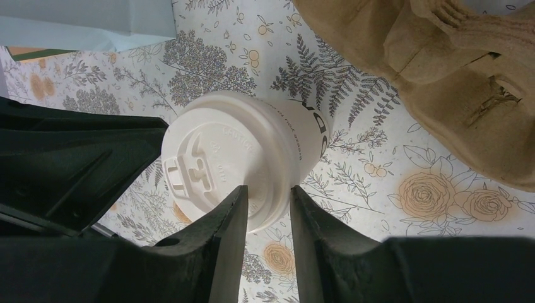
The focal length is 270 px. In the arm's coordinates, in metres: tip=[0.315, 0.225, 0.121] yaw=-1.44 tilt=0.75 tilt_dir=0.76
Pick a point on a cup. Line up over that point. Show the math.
Cup: pixel (242, 139)
Going straight down, the gripper lands at: (268, 188)
Error right in the picture ≈ -0.012 m
Error up in the picture ≈ 0.028 m
Picture right, in the arm's axes = (cos(yaw), sin(yaw)) = (cos(-1.44), sin(-1.44)) = (0.130, -0.991)
Picture up, in the arm's axes = (-sin(yaw), cos(yaw)) = (0.991, 0.130)
Move = error right × picture right + error up × picture up = -0.012 × (0.130, -0.991) + 0.028 × (0.991, 0.130) = (0.026, 0.016) m
Target = tip + move = (0.315, 0.225) + (0.026, 0.016) = (0.341, 0.241) m
Distance to move = √(0.026² + 0.016²) = 0.031 m
Lined up before the move (within 0.02 m)? 0.031 ≥ 0.02, so no
